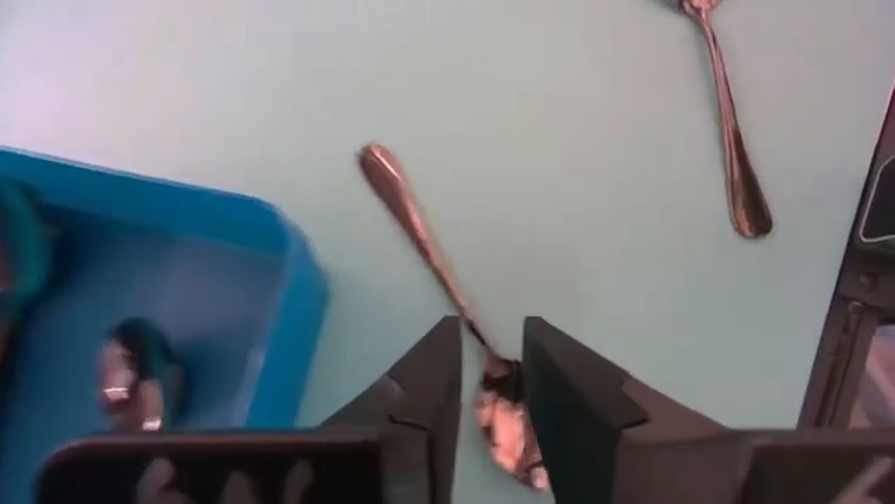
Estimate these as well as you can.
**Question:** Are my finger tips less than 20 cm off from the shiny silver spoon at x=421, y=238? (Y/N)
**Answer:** Y

